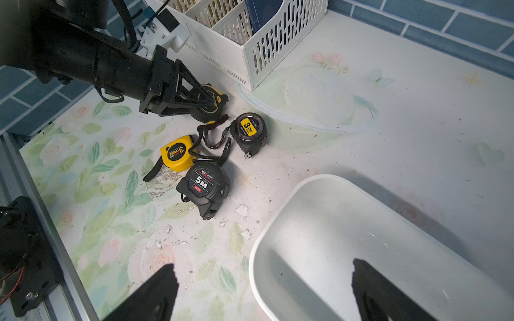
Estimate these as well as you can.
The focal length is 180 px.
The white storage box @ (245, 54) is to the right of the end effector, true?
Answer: No
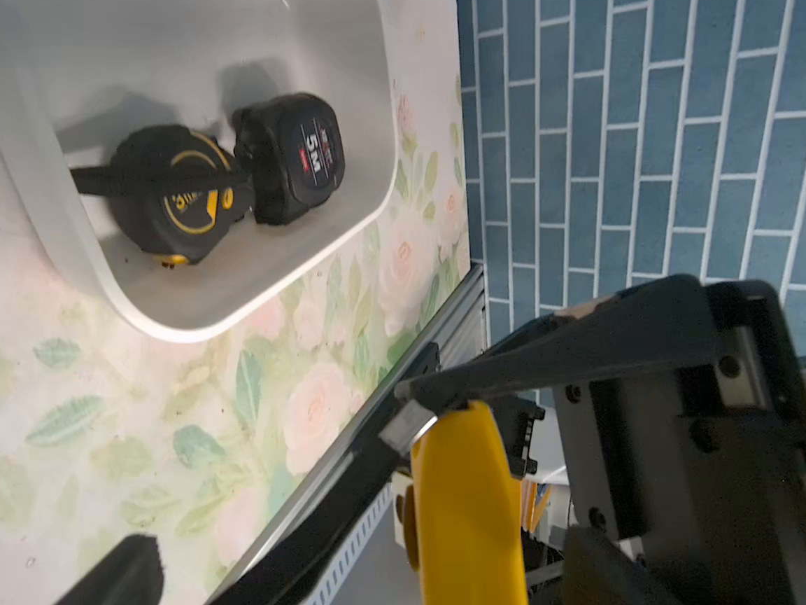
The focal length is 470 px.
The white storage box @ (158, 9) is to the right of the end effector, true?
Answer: No
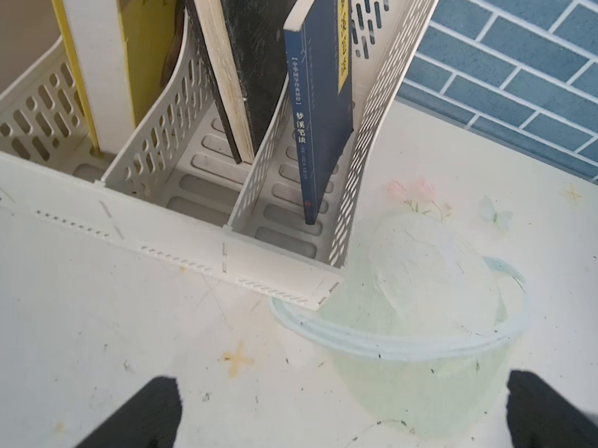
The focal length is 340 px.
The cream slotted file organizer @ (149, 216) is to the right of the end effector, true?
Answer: No
